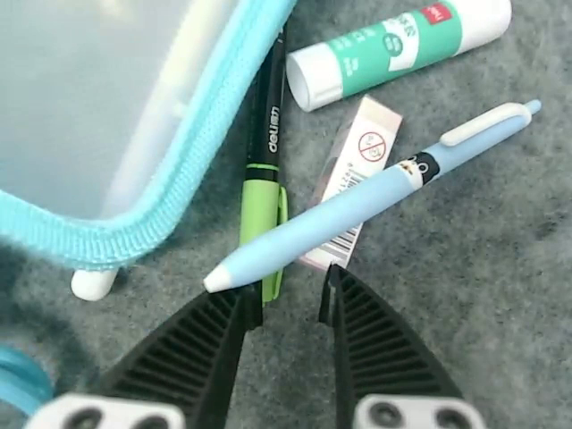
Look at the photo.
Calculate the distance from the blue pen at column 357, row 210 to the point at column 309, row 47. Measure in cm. 5.7 centimetres.
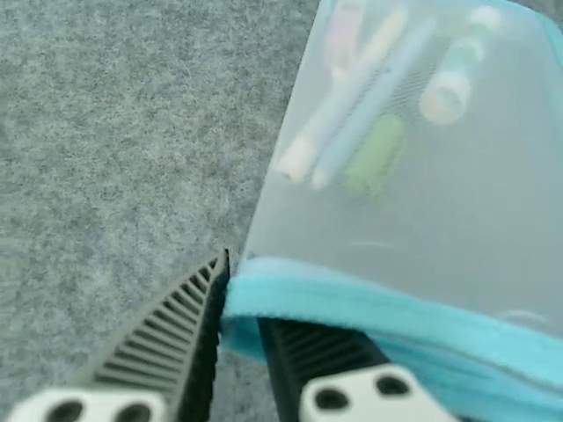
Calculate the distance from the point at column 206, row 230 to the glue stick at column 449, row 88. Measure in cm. 13.8 centimetres.
